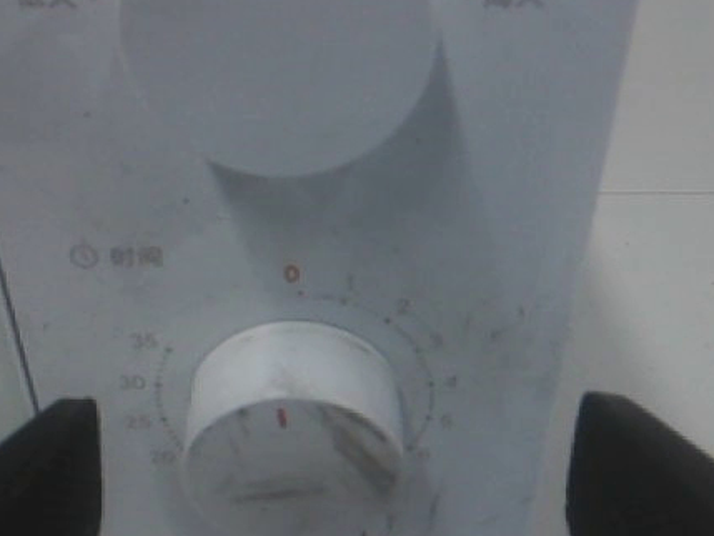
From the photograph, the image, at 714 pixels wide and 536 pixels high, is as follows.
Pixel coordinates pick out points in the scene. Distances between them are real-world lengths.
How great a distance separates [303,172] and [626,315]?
273mm

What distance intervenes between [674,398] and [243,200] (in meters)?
0.235

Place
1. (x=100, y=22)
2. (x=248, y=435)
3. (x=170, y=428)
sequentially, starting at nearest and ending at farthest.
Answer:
1. (x=100, y=22)
2. (x=248, y=435)
3. (x=170, y=428)

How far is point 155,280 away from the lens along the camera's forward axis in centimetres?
13.3

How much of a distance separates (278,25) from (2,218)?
5.9 centimetres

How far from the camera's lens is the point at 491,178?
12.4 centimetres

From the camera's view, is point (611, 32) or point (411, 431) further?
point (411, 431)

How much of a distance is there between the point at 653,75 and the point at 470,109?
0.479m

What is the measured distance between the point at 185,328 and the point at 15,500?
0.170 feet

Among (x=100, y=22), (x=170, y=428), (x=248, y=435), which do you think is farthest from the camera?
(x=170, y=428)

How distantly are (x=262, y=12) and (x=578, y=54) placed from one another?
0.046 meters

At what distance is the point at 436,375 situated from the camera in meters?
0.146

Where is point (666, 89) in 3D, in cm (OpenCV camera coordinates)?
(19.6, -11.4, 53.3)

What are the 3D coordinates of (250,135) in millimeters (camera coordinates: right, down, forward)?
(-13, -16, 101)

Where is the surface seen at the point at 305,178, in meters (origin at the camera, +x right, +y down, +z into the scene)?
(-0.008, -0.013, 0.123)

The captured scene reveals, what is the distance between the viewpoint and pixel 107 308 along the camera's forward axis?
0.446 feet

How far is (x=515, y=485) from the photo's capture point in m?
0.165

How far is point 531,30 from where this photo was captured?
4.40 inches

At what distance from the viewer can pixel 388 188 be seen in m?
0.124

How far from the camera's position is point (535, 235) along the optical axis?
131mm

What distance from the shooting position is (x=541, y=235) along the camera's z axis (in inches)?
5.15

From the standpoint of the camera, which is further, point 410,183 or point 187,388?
point 187,388

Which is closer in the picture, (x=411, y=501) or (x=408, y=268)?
(x=408, y=268)
